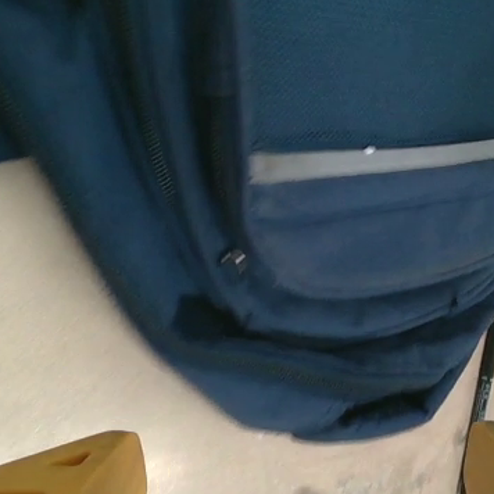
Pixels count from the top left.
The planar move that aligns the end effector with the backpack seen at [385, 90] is 0.030 meters right and 0.036 meters up.
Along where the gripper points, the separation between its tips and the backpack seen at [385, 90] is 0.152 meters.
